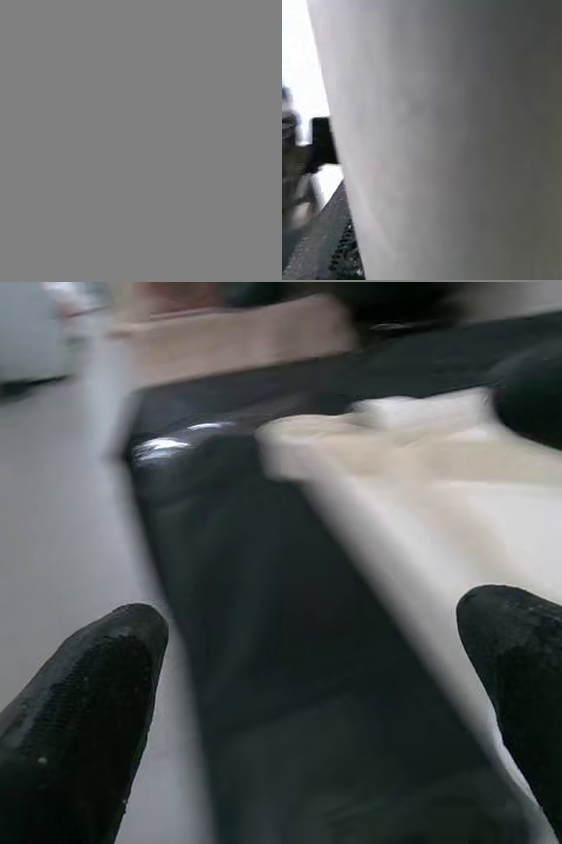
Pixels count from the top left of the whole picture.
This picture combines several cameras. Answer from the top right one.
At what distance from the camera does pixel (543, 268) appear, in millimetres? 54
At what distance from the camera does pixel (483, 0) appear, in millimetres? 37
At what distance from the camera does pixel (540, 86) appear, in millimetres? 40
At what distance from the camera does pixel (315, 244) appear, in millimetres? 68
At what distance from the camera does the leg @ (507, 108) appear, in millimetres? 42
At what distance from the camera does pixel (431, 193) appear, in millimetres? 50
